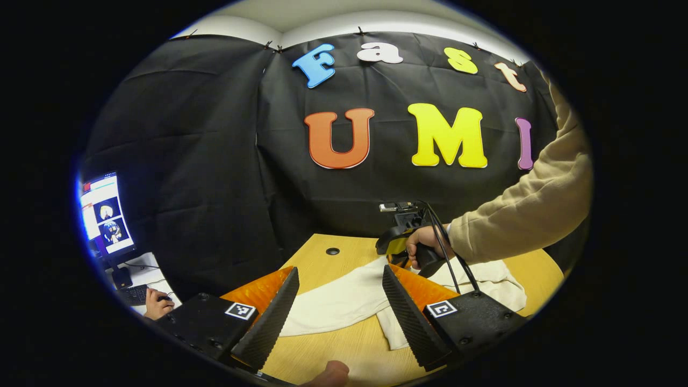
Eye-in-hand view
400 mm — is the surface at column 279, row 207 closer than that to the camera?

no

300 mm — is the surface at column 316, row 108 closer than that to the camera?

no

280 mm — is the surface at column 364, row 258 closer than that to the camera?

no

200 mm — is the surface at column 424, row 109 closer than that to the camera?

no

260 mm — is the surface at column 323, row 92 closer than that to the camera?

no

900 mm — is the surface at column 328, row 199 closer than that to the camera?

yes

